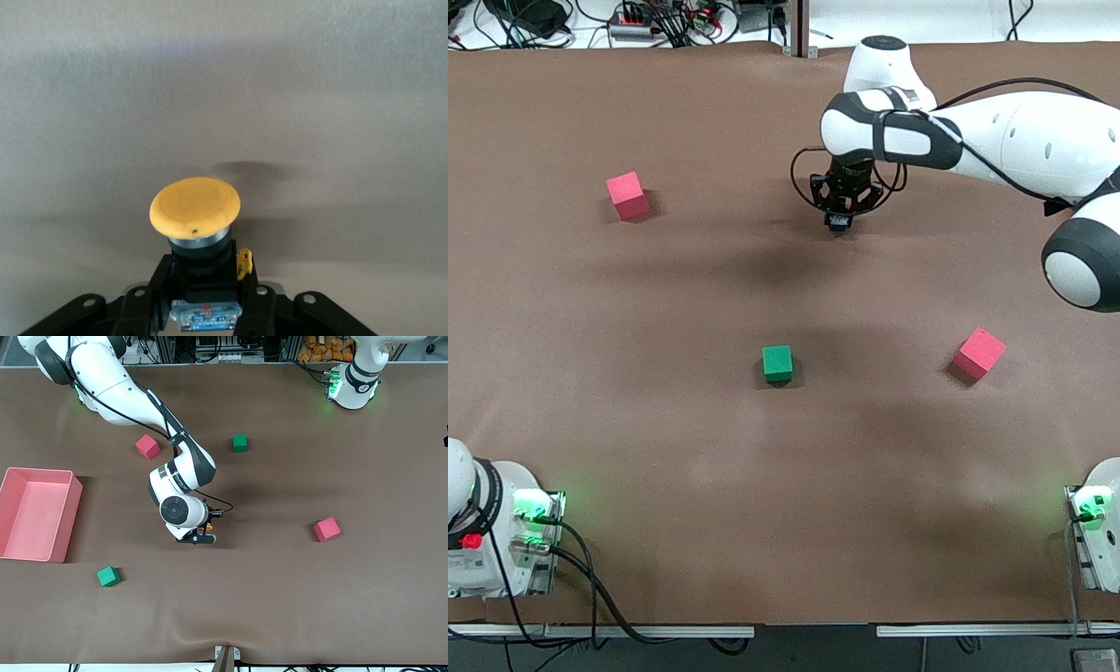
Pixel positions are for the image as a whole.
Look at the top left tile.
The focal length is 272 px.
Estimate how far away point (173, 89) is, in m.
0.14
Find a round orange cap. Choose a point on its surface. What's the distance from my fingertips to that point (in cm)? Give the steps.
Where the fingertips would meet: pixel (207, 267), depth ≈ 16.4 cm
Round orange cap: pixel (195, 207), depth ≈ 11.6 cm
Forward = object depth - fingertip depth = 11.6 - 16.4 = -4.8 cm
Right of the fingertips ≈ -0.2 cm
Down from the fingertips ≈ -4.3 cm
Total distance = sqrt(forward^2 + right^2 + down^2) = sqrt((-4.8)^2 + (-0.2)^2 + (-4.3)^2) = 6.4 cm
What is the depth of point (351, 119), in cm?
13.2
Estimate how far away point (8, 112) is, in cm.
15.2
